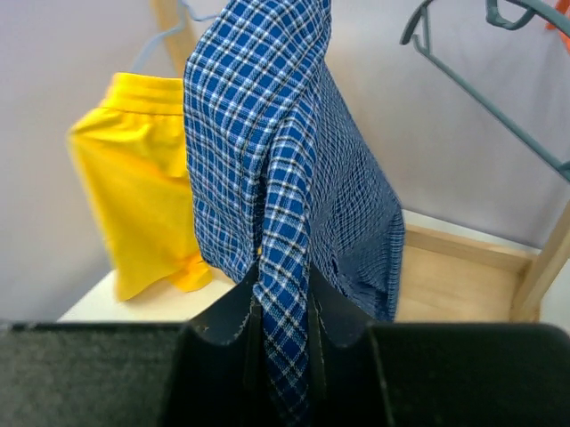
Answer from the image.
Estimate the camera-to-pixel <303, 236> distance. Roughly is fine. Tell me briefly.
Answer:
Pixel <303, 236> appears at a camera distance of 4 inches.
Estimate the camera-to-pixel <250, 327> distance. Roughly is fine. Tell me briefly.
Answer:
Pixel <250, 327> appears at a camera distance of 3 inches.
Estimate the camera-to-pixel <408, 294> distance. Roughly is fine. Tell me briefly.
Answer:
Pixel <408, 294> appears at a camera distance of 25 inches.
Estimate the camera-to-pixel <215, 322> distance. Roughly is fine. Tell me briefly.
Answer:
Pixel <215, 322> appears at a camera distance of 3 inches.
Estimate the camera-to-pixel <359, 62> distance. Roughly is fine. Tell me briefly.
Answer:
Pixel <359, 62> appears at a camera distance of 24 inches.
